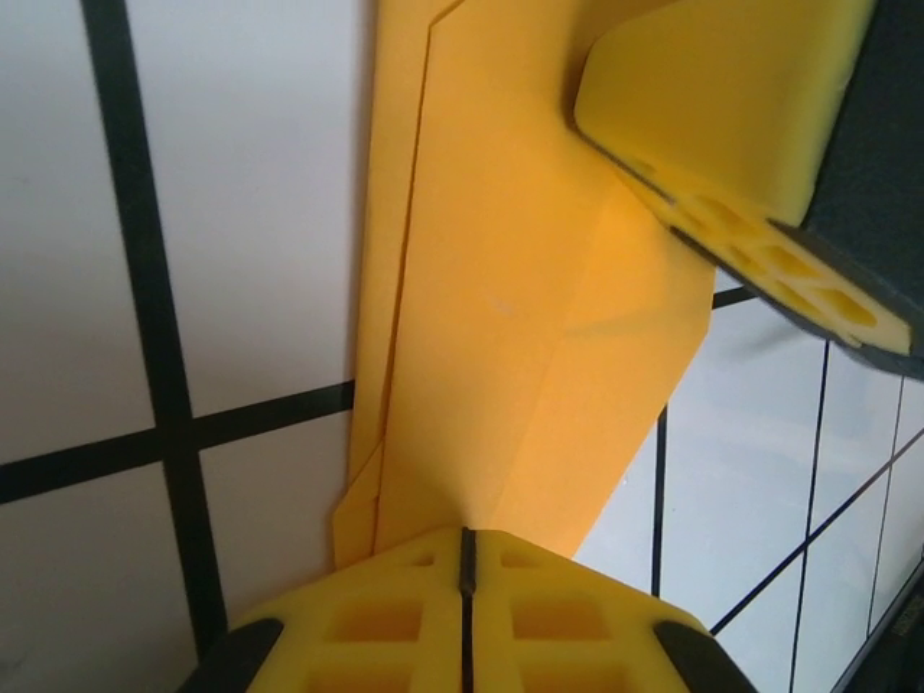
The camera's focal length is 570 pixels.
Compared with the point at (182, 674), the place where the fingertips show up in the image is higher.
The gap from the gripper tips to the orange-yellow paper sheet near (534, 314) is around 4.2 cm.
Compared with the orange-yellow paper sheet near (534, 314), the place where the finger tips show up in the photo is lower.
